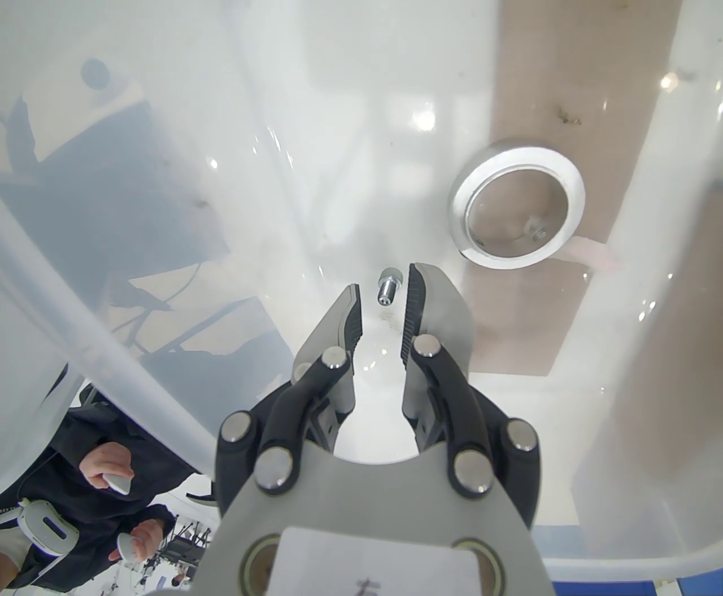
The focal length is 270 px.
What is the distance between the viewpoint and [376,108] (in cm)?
10.3

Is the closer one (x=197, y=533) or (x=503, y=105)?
(x=503, y=105)

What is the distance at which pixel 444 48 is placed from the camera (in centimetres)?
9.0

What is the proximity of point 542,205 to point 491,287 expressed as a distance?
4.7 cm

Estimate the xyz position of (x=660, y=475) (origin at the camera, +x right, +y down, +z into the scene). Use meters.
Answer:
(0.153, 0.103, 0.132)

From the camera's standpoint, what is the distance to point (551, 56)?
8.8cm

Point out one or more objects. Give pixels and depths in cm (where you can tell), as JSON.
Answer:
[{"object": "small silver bolt", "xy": [387, 284], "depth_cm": 14.0}, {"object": "silver metal ring", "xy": [517, 204]}]

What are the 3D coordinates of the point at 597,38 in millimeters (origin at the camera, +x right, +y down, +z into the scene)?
(74, -83, 82)

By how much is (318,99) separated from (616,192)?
12.7cm

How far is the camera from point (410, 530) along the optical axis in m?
0.050

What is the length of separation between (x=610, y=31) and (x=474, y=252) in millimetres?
86

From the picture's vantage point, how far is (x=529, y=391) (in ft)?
0.628

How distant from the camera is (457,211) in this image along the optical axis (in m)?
0.112

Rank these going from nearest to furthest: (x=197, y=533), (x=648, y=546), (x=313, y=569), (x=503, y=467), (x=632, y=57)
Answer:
(x=313, y=569), (x=503, y=467), (x=632, y=57), (x=648, y=546), (x=197, y=533)

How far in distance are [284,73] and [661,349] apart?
0.224 m

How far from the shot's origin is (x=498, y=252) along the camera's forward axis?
12.4cm

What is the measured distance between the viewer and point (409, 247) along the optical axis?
13.6cm
